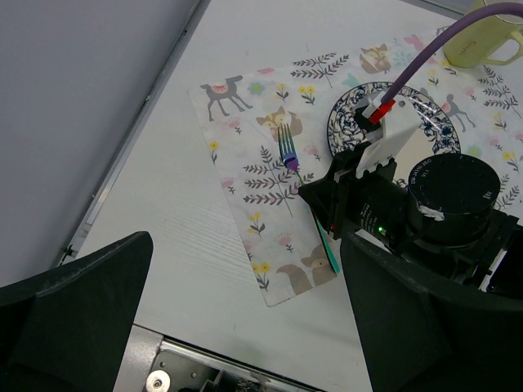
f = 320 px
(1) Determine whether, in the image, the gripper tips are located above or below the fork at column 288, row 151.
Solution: below
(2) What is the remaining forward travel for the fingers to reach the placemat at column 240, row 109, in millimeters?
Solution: approx. 347 mm
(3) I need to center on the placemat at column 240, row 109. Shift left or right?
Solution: left
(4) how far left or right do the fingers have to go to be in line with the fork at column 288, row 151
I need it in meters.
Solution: right 0.050 m
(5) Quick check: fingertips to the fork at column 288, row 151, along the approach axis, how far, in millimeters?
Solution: approx. 285 mm
